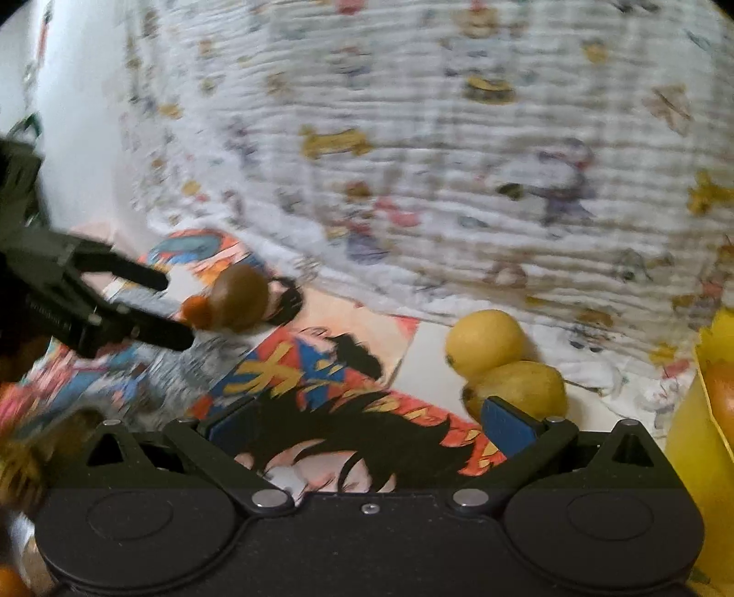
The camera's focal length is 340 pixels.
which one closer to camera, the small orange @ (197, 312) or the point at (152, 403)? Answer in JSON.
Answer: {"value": "point at (152, 403)"}
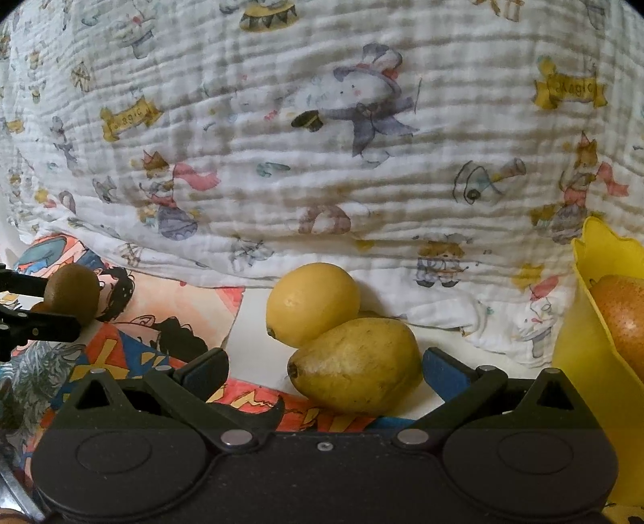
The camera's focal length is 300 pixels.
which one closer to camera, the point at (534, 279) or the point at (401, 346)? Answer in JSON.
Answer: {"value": "point at (401, 346)"}
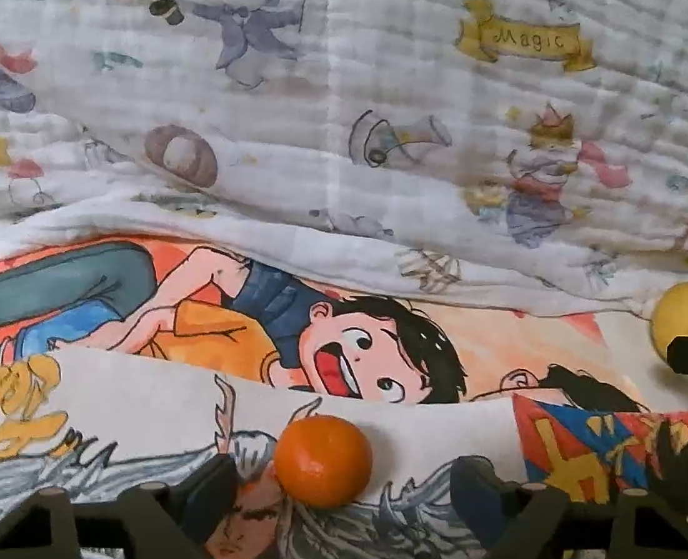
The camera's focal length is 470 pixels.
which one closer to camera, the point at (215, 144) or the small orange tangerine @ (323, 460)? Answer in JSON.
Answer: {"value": "small orange tangerine @ (323, 460)"}
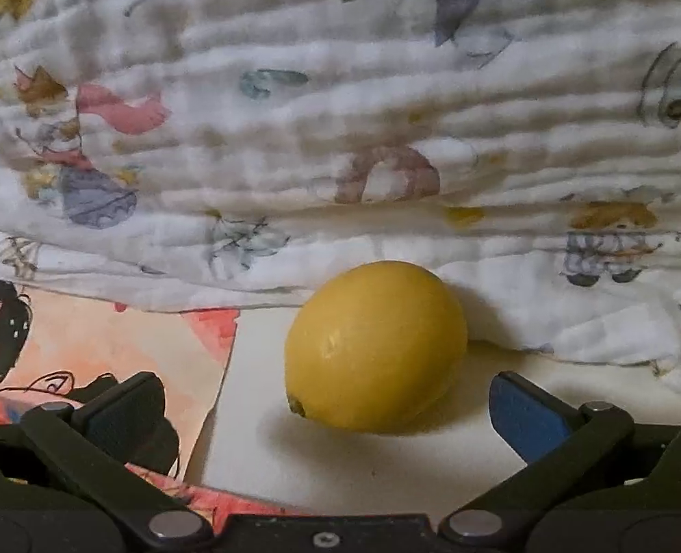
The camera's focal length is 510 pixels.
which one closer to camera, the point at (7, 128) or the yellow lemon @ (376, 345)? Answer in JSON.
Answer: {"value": "yellow lemon @ (376, 345)"}
